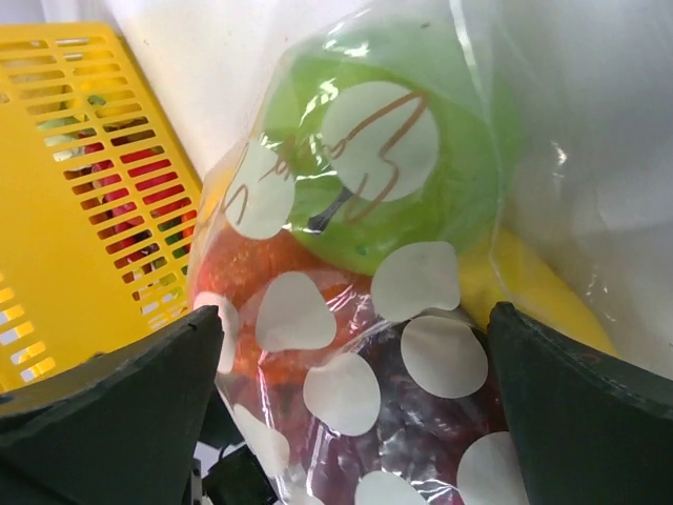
**What's the extra depth of pixel (76, 64) beyond pixel (301, 432)?**
It's 26.7 cm farther away.

**Can you tell how far pixel (165, 66) is from the camera?**
That's 40.8 cm.

**Need depth of pixel (445, 438) from the camera.**
About 13.8 cm.

**Estimate the real-world distance between pixel (165, 66) and pixel (568, 89).**
I'd say 36.8 cm.

**What is the depth value of pixel (46, 348)?**
37.2 cm, roughly.

